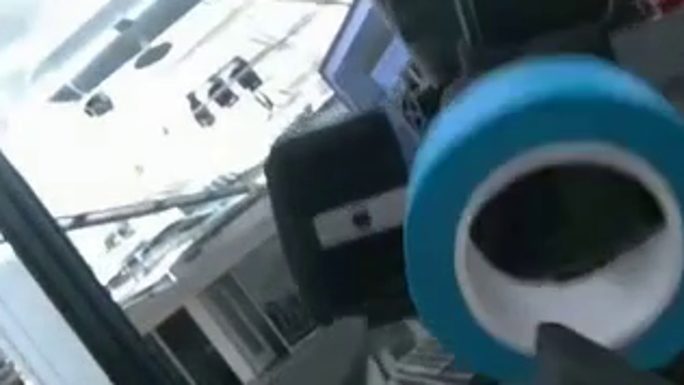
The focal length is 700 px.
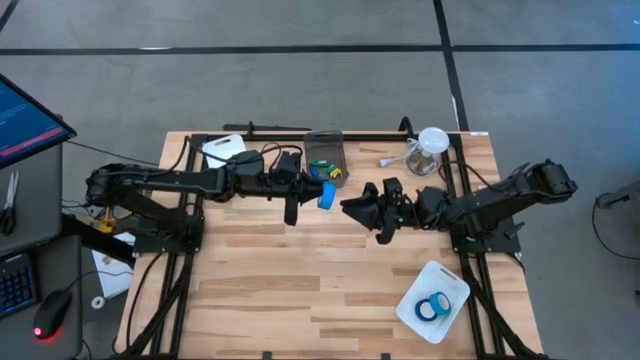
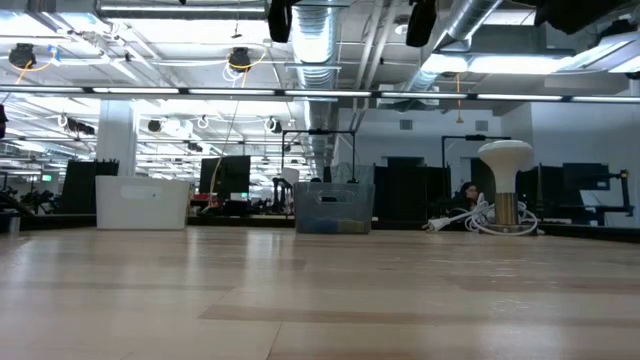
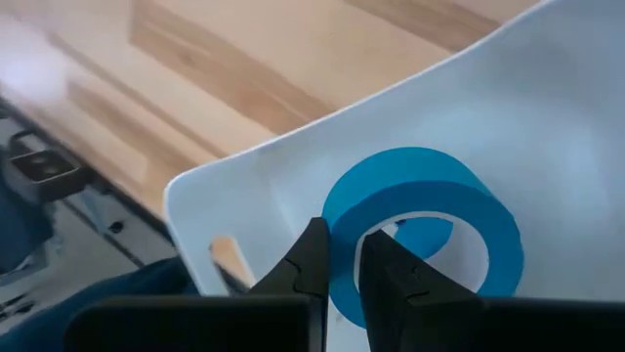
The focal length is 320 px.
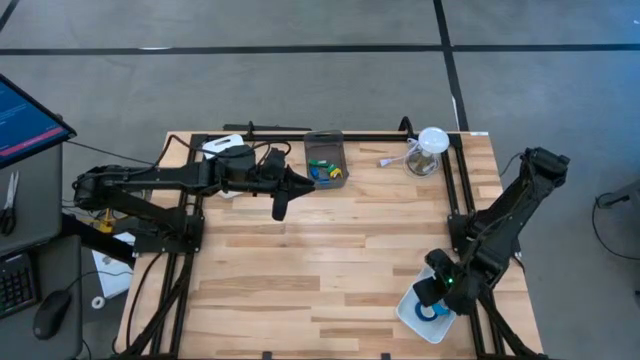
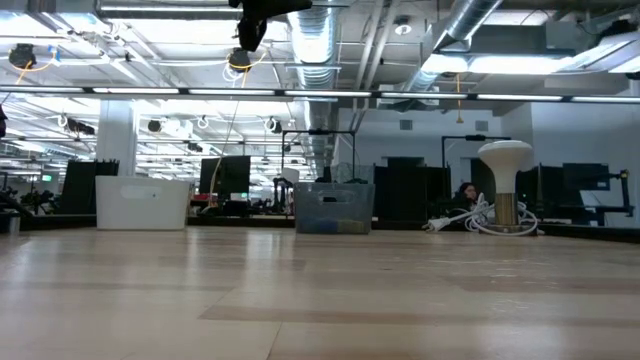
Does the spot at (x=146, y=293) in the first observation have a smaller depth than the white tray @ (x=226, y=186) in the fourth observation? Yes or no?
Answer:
No.
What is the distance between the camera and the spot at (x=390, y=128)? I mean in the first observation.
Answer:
About 0.21 metres.
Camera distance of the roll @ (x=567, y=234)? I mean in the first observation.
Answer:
About 0.14 metres.
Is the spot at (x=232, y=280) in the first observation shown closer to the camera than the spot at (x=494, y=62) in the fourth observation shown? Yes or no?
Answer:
No.
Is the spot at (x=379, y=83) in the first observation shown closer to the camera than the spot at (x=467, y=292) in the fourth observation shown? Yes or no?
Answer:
No.
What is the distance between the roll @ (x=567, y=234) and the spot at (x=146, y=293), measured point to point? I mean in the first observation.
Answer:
About 4.70 metres.
